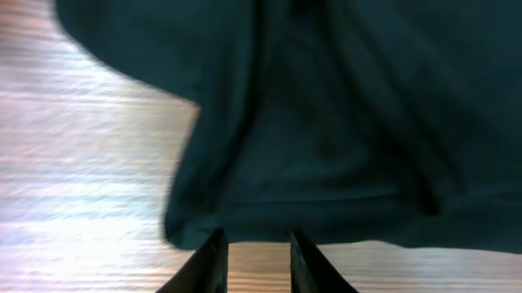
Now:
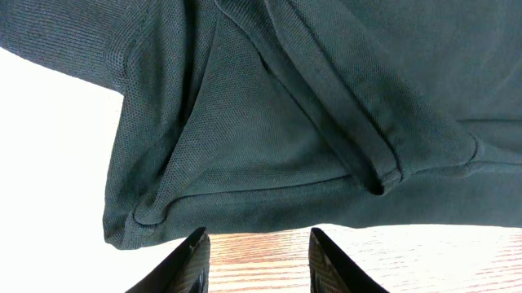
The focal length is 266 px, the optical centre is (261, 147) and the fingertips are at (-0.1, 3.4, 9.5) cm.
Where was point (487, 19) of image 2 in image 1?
out of view
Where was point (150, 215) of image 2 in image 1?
[207, 219]
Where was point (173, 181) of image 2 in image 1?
[230, 188]
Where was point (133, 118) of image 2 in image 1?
[203, 127]
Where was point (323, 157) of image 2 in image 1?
[377, 173]
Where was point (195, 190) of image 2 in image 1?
[245, 198]
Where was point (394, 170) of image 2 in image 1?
[452, 190]
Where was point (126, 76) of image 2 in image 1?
[200, 89]
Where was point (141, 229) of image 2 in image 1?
[199, 233]
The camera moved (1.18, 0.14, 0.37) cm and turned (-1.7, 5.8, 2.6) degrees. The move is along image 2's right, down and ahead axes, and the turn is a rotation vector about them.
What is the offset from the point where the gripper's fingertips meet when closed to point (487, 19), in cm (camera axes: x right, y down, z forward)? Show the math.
Match in image 1: out of view, so can't triangulate
Depth: about 15.8 cm
Right of the camera: about 13.6 cm
Down from the camera: about -7.7 cm
Offset = (right, down, depth) - fingertips = (13.6, -7.7, 15.8) - (-0.1, 3.4, 9.5) = (13.7, -11.1, 6.3) cm
Would the fingertips close on that exact spot? no
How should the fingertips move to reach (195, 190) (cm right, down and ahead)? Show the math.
Match in image 1: (245, 198)
Lens distortion: small
Corrected for the turn = (245, 198) rotated by (1.7, -5.8, -2.6) degrees = (220, 192)
Parallax in x = 220 - 195 = 25 px
Pixels from centre = 220 - 261 = -41 px
Depth = (focal length * move right - pixels from centre * move ahead) / parallax = (266 * 1.18 - (-41) * 0.37) / 25 = (313.88 - (-15.17)) / 25 = 329.05 / 25 = 13.2 cm
Right of the camera = (x - centre x) * depth / focal length = (195 - 261) * 13.2 / 266 = -3.3 cm
Down from the camera = (y - centre y) * depth / focal length = (190 - 147) * 13.2 / 266 = 2.1 cm
Offset = (right, down, depth) - fingertips = (-3.3, 2.1, 13.2) - (-0.1, 3.4, 9.5) = (-3.2, -1.3, 3.7) cm
Would the fingertips close on that exact spot? no
